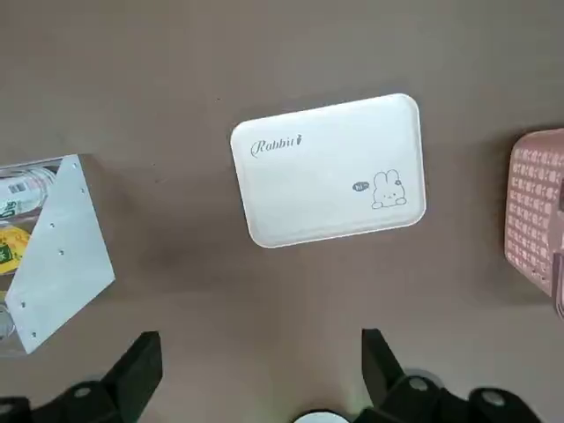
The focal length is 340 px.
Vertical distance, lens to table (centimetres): 58
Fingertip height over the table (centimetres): 44
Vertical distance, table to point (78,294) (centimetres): 10
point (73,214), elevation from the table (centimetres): 6
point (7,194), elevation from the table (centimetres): 12
